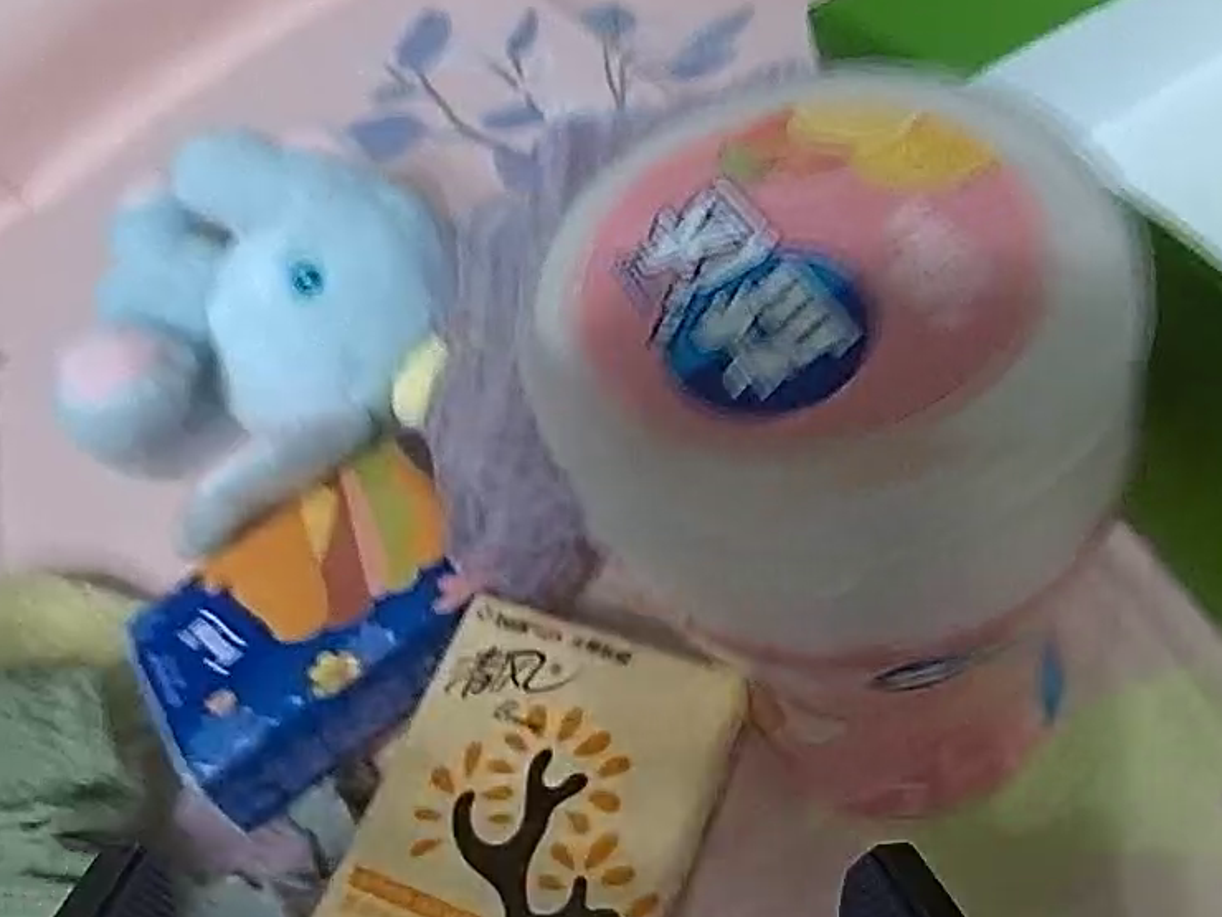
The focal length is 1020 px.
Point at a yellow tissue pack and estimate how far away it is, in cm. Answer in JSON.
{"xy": [532, 853], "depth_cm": 15.3}
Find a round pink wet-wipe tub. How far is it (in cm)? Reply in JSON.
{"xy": [828, 377], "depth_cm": 8.1}
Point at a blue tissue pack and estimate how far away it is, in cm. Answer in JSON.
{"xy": [306, 643], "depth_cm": 18.8}
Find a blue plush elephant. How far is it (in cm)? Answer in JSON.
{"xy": [266, 314], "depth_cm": 21.1}
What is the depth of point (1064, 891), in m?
0.142
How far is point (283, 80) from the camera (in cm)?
37.9
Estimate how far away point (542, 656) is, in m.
0.170
